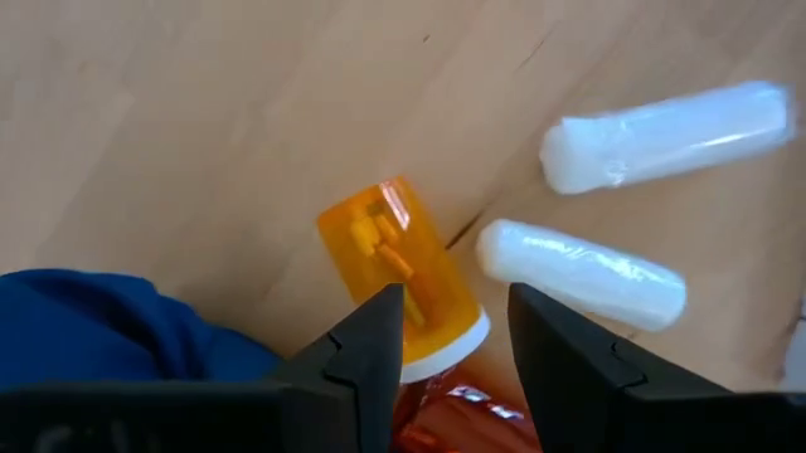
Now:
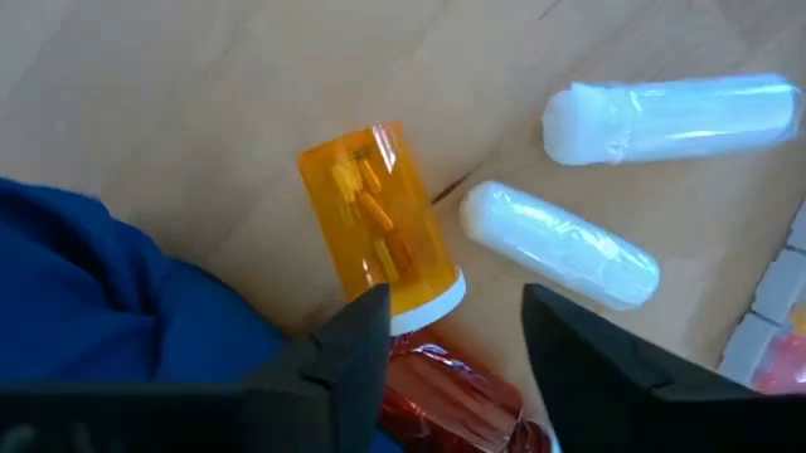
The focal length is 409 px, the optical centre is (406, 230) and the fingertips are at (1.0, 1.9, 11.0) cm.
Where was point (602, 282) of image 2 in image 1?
[627, 304]
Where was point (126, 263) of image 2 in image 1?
[173, 335]
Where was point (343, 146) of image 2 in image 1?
[357, 204]
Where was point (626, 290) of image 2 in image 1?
[654, 309]
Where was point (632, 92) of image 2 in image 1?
[621, 119]
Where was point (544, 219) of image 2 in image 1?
[556, 248]
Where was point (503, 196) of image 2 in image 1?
[513, 232]
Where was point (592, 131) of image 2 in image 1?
[588, 159]
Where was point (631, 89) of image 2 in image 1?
[619, 117]
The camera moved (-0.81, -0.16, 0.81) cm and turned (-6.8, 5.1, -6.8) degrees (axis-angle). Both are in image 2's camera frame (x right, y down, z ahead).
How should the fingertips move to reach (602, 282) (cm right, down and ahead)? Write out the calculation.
Same point in image 1: (627, 304)
Lens distortion: small
With the camera's turn undone = (627, 304) rotated by (6.8, -5.1, 6.8) degrees = (572, 275)
Shift in x = 572 − 602 = -30 px
Pixels from centre = 572 − 406 = 166 px
Depth = (focal length × move right − pixels from centre × move ahead) / shift = (409 × (-0.81) − 166 × 0.81) / (-30) = (-331.29 − 134.46) / (-30) = -465.75 / (-30) = 15.5 cm
Right of the camera = (x − centre x) × depth / focal length = (602 − 406) × 15.5 / 409 = 7.4 cm
Down from the camera = (y − centre y) × depth / focal length = (282 − 230) × 15.5 / 409 = 2.0 cm
Offset = (right, down, depth) − fingertips = (7.4, 2.0, 15.5) − (1.0, 1.9, 11.0) = (6.4, 0.1, 4.5) cm
Between the fingers? no
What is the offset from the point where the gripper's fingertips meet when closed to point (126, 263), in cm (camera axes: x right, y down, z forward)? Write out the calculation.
Same point in image 1: (173, 335)
Lens distortion: small
With the camera's turn undone = (173, 335) rotated by (6.8, -5.1, 6.8) degrees = (119, 258)
Shift in x = 119 − 126 = -7 px, too small to triangulate
Depth ≈ 11.7 cm
Right of the camera = (x − centre x) × depth / focal length = (126 − 406) × 11.7 / 409 = -8.0 cm
Down from the camera = (y − centre y) × depth / focal length = (263 − 230) × 11.7 / 409 = 0.9 cm
Offset = (right, down, depth) − fingertips = (-8.0, 0.9, 11.7) − (1.0, 1.9, 11.0) = (-9.0, -1.0, 0.7) cm
Between the fingers? no
